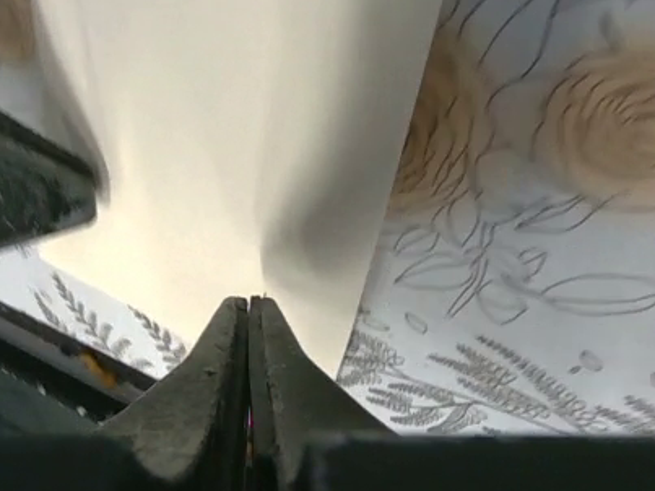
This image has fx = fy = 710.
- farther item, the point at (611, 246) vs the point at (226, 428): The point at (611, 246)
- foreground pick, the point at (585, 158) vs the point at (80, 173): The point at (585, 158)
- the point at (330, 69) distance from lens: 0.128 metres
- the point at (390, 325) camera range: 0.157 metres
